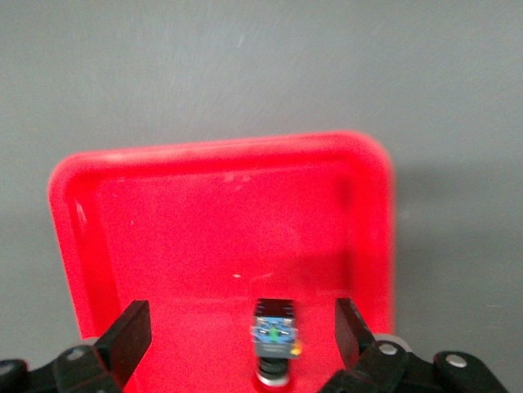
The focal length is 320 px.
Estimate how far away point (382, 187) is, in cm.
22.5
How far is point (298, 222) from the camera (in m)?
0.26
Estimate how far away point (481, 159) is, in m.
0.24
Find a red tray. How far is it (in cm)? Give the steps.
Pixel: (200, 229)
Endpoints: (68, 282), (392, 256)
Apparent span = √((392 − 68)² + (282 − 256)²) = 325 px
Physical span ≈ 26.4 cm
Depth = focal length × physical span ÷ apparent span = 320 × 26.4 ÷ 325 = 26.0 cm
